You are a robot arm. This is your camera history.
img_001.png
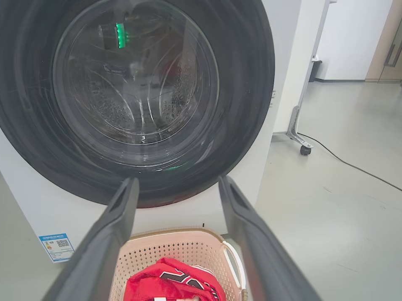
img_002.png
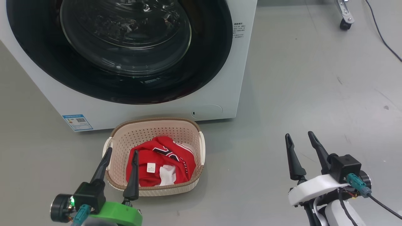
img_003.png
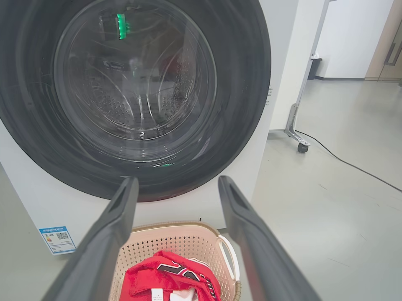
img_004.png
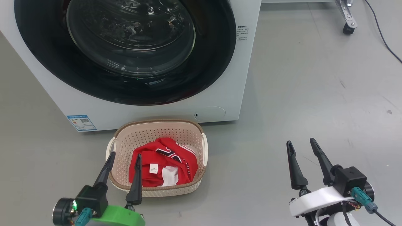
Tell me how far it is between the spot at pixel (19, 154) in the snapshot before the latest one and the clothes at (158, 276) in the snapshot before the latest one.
The distance is about 15.0 inches.
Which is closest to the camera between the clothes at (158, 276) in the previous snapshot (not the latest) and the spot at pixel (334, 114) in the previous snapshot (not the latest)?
The clothes at (158, 276) in the previous snapshot (not the latest) is closer to the camera.
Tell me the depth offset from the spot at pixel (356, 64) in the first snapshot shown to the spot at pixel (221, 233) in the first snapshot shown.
Approximately -97.8 inches.
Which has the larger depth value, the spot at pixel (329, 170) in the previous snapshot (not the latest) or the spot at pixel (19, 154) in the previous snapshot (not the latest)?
That's the spot at pixel (329, 170) in the previous snapshot (not the latest).
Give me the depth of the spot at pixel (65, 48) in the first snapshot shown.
About 11.8 inches.
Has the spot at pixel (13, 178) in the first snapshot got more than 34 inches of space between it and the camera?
nope
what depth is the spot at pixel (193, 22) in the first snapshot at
The depth is 13.2 inches.
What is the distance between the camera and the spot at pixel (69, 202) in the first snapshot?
Somewhere near 16.7 inches.
